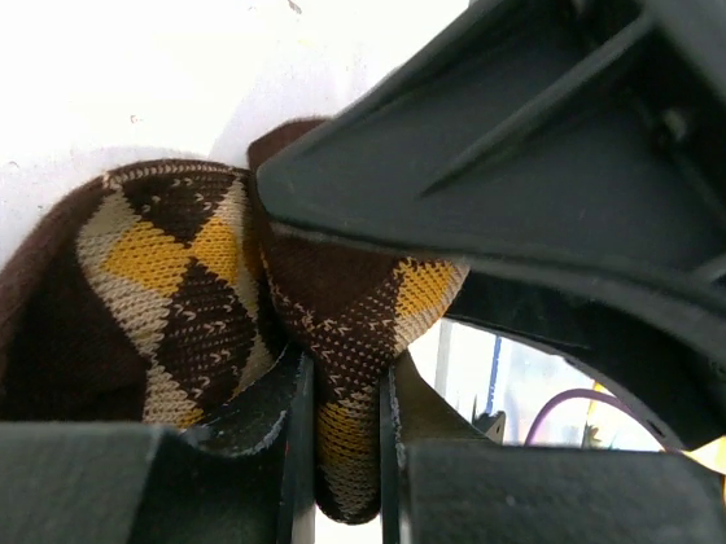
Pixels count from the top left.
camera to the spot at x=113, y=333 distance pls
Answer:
Approx. 0.097 metres.
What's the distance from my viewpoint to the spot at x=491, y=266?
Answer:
Approx. 0.092 metres.
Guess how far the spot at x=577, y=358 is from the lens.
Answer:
Approx. 0.146 metres.
